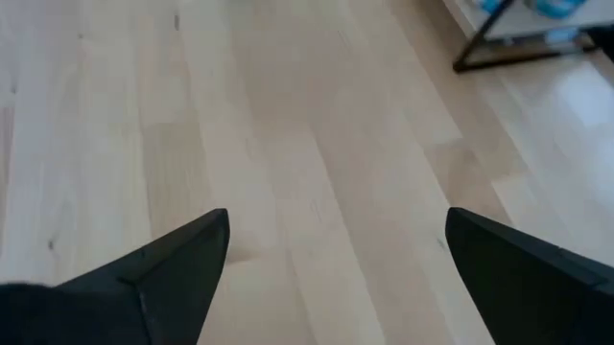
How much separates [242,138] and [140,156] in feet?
0.269

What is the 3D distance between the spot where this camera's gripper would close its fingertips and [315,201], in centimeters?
14.3

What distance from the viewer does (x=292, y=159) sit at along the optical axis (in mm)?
265

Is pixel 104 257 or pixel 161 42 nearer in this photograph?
pixel 104 257

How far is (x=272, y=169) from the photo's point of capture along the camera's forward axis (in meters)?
0.259

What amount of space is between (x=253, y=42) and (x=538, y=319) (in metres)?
0.314

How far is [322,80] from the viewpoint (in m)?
0.306

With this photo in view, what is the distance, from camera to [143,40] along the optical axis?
0.990 feet

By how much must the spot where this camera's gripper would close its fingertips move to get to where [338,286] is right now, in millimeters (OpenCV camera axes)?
(12, 65, 117)

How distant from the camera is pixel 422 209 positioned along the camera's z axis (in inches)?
10.23

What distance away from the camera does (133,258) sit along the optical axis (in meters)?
0.070

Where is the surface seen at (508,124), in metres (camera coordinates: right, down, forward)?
(0.202, -0.047, 0.311)

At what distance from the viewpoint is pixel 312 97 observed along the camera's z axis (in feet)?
0.971

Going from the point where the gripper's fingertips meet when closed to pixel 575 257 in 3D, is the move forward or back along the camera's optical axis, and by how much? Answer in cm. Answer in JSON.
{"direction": "back", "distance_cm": 3.9}

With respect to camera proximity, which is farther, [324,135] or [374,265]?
[324,135]

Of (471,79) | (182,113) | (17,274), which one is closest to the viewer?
(17,274)

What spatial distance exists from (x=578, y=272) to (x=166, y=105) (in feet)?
0.938

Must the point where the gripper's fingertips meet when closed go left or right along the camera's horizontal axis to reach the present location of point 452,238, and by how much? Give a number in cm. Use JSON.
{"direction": "right", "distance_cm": 3.9}

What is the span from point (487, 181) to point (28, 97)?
1.324 ft

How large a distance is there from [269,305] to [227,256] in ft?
0.148

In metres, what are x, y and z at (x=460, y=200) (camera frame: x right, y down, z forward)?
(0.132, 0.025, 0.268)

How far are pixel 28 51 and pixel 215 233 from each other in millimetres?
320

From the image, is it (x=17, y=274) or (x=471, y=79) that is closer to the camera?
(x=17, y=274)

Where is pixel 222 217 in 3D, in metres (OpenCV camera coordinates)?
(-0.026, 0.014, 0.098)

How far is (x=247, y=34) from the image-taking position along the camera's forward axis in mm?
320

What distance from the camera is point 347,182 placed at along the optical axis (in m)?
0.262

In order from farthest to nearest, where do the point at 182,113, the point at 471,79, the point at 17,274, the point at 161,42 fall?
the point at 471,79, the point at 161,42, the point at 182,113, the point at 17,274
